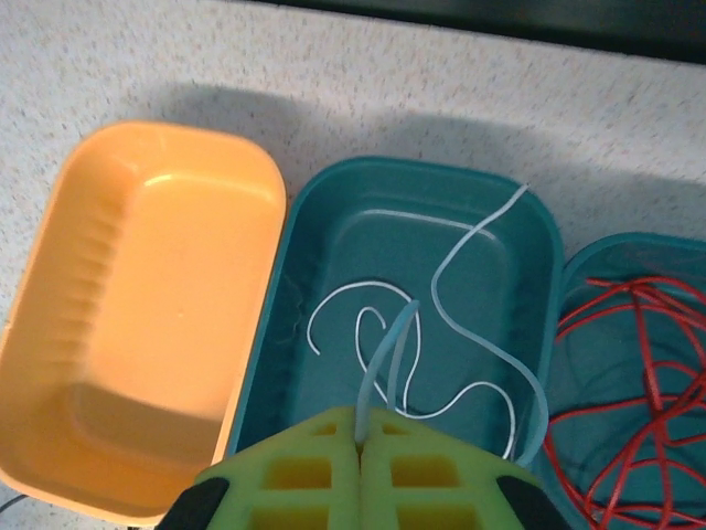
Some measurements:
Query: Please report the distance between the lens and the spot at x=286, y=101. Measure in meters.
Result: 0.357m.
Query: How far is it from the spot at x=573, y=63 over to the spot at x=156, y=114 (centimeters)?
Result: 34.5cm.
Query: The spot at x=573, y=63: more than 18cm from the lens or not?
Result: Yes.
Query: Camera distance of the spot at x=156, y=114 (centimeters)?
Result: 36.8cm.
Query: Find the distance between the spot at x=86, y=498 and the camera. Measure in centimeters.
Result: 25.6cm.
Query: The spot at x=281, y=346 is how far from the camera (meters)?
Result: 0.285m.
